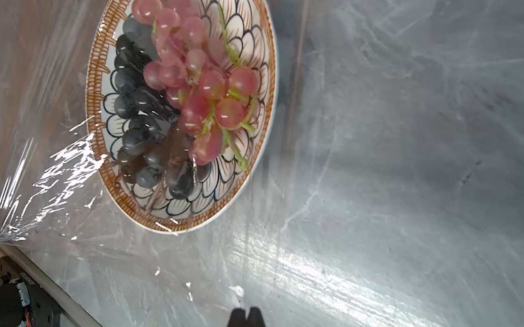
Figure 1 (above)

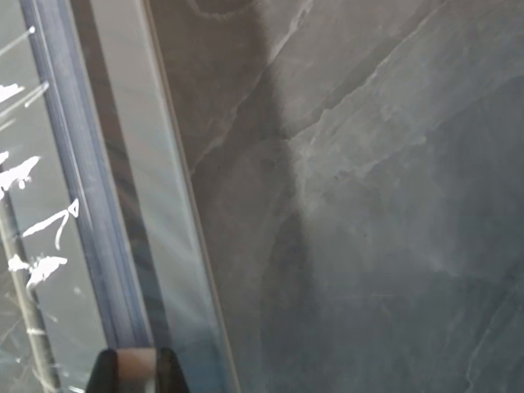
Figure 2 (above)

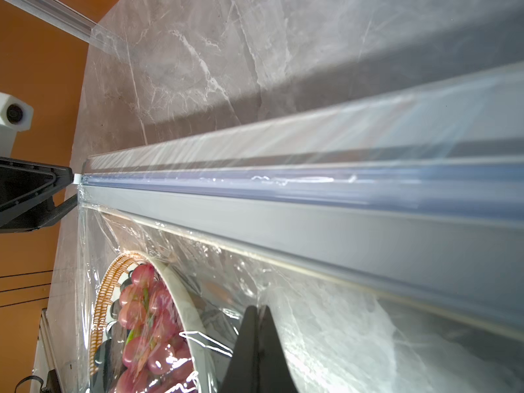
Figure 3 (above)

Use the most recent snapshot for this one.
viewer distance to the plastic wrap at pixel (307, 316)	5.2 inches.
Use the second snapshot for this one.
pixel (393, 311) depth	8.1 inches.
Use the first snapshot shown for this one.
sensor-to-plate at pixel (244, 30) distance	7.8 inches.
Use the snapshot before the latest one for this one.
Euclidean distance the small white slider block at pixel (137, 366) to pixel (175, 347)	0.7 inches.
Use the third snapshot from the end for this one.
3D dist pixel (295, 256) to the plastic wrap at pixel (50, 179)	14.8 inches.
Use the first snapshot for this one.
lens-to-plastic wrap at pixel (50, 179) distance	15.0 inches.
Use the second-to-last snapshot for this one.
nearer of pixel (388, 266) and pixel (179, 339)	Pixel (179, 339).
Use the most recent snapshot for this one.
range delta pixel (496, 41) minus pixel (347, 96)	-1.4 inches.
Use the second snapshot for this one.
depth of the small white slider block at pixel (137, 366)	3.5 inches.
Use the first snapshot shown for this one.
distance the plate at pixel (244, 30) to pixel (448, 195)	6.3 inches.
